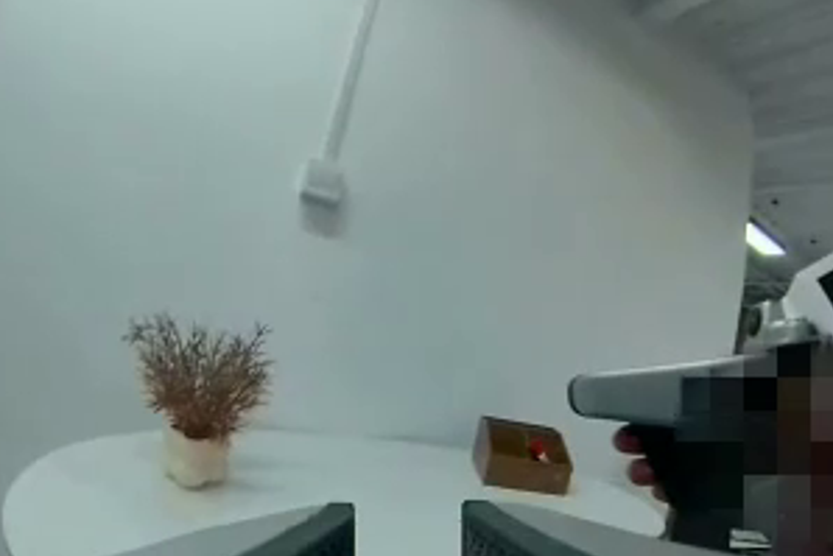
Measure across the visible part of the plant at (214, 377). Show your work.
Real size ≈ 18.8 cm
Edges: (143, 377), (269, 377)
Apparent size = 269 - 143 = 126 px
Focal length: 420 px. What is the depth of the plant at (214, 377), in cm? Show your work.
Depth = focal length · real size / apparent size = 420 · 18.8 / 126 = 62.7 cm
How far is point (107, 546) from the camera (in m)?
0.39
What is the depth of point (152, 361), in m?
0.57
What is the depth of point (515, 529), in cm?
9.1
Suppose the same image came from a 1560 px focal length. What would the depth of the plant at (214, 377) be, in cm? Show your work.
Depth = focal length · real size / apparent size = 1560 · 18.8 / 126 = 232.8 cm
